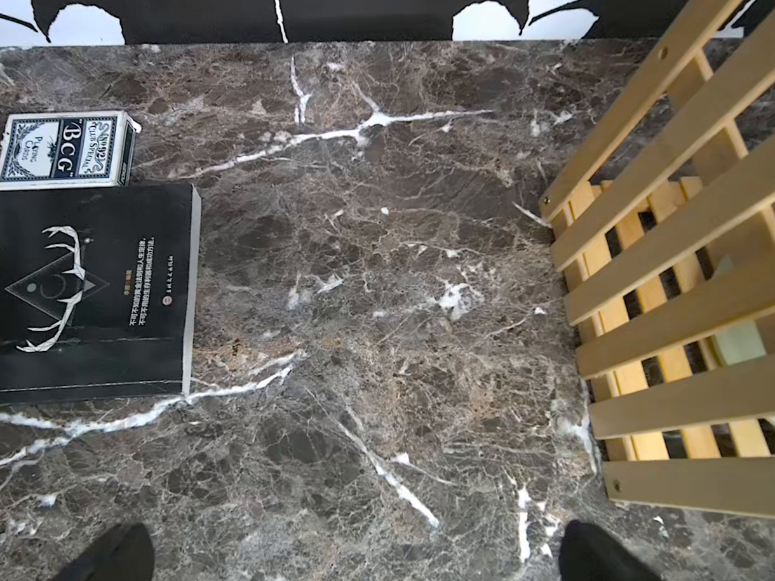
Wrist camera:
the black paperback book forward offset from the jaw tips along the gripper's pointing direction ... 19.6 centimeters
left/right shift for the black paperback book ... left 21.5 centimeters
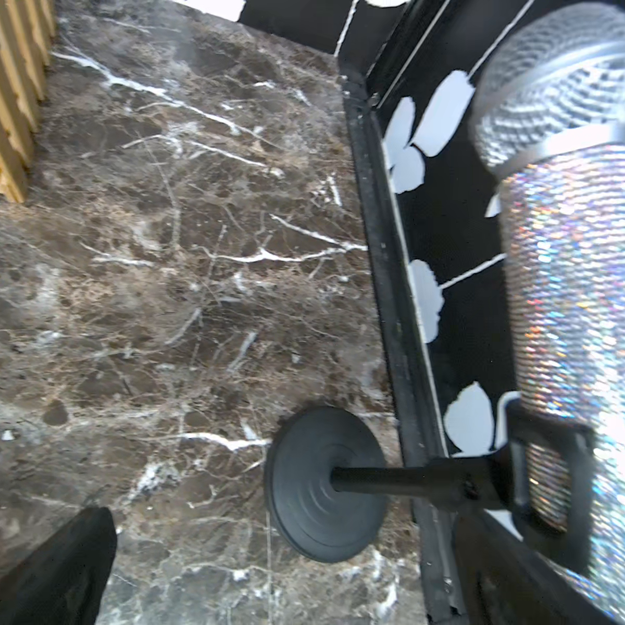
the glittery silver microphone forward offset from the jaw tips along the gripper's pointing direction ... 6.4 centimeters
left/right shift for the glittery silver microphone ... right 8.7 centimeters
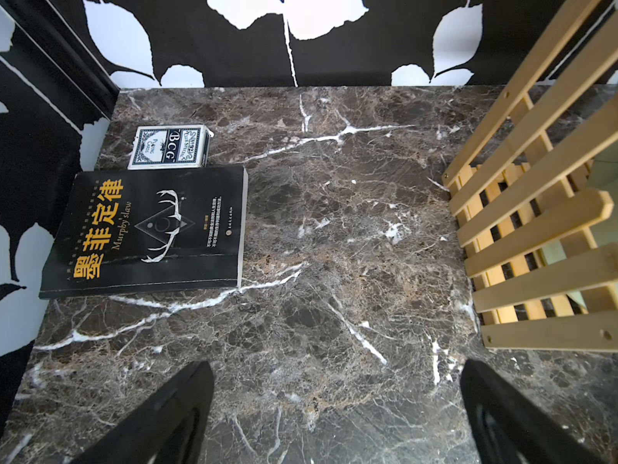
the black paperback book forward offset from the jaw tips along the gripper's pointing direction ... 21.0 centimeters
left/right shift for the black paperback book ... left 21.5 centimeters
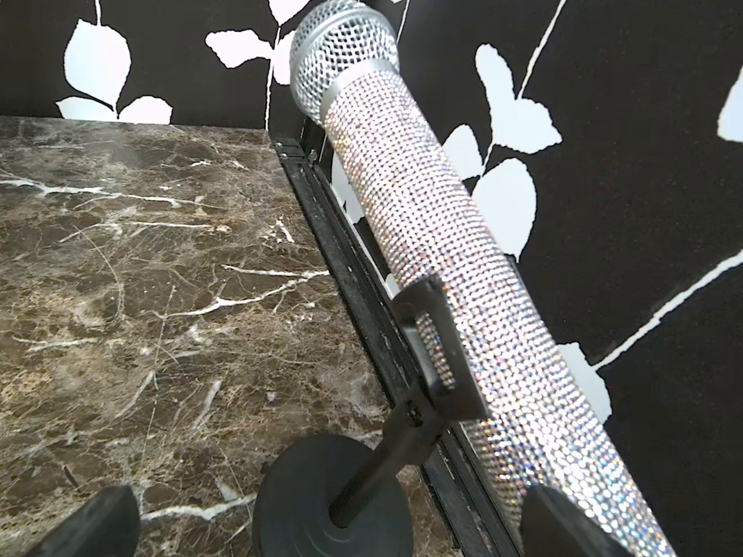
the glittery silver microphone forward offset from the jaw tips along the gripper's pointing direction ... 2.3 centimeters
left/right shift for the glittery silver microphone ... right 6.5 centimeters
